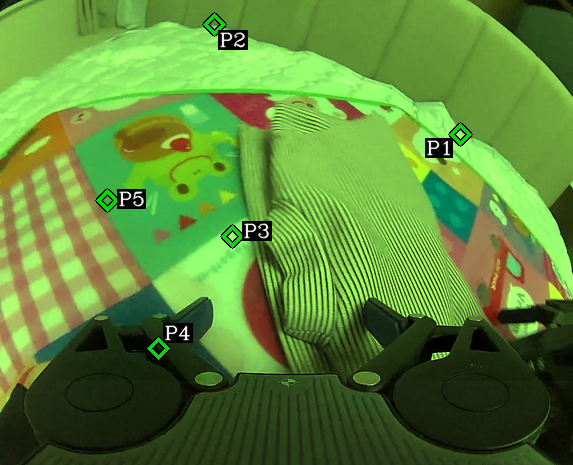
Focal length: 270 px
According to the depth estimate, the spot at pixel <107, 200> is 0.19 m from the camera.
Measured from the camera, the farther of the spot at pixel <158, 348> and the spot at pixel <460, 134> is the spot at pixel <460, 134>.
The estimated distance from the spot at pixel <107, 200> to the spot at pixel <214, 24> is 0.63 m.
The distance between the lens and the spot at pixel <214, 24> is 0.53 m.
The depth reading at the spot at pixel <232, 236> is 0.21 m.
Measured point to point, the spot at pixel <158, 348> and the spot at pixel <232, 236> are 0.14 m apart.
